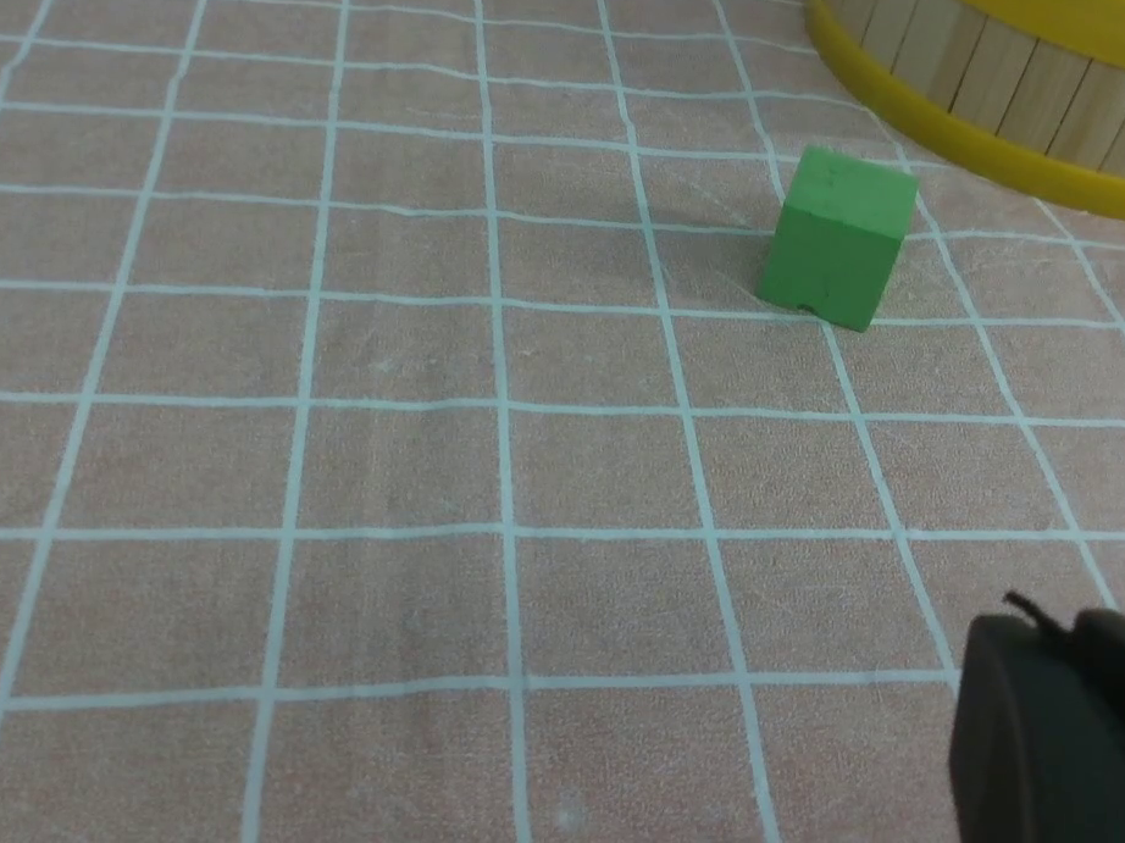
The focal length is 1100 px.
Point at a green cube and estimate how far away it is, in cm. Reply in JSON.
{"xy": [841, 231], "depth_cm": 30.3}
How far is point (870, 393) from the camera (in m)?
0.301
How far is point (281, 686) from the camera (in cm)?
21.2
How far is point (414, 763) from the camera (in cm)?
20.6
